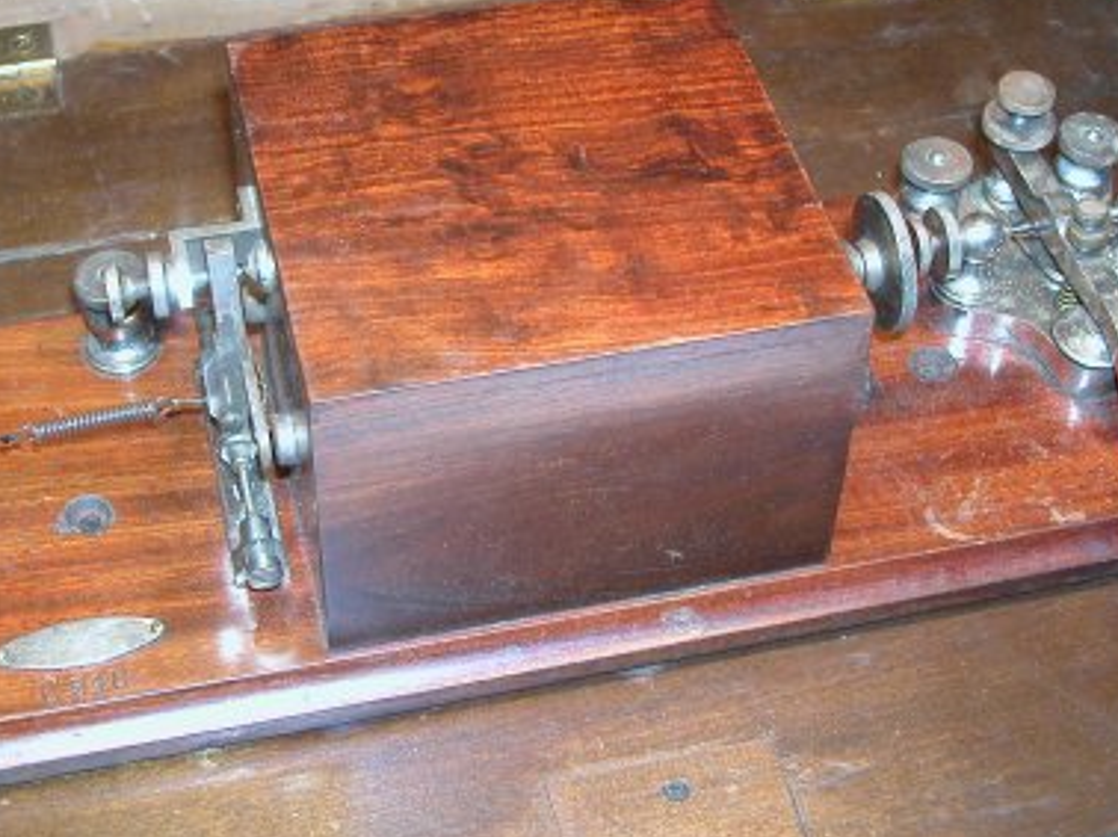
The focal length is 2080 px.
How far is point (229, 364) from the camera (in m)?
0.446
